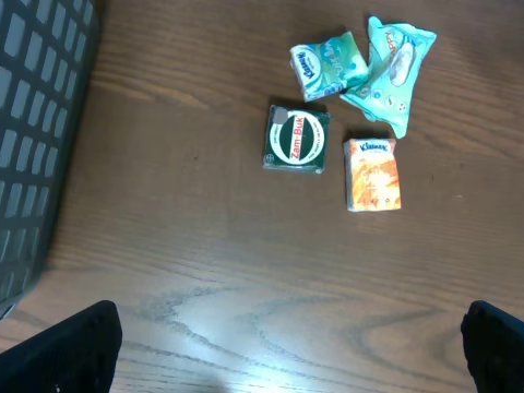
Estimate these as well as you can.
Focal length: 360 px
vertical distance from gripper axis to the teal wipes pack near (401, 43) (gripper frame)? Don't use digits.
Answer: up: two inches
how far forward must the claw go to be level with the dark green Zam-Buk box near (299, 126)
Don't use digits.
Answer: eleven inches
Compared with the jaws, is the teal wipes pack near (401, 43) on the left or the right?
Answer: right
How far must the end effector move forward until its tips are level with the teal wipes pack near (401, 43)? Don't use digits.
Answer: thirteen inches
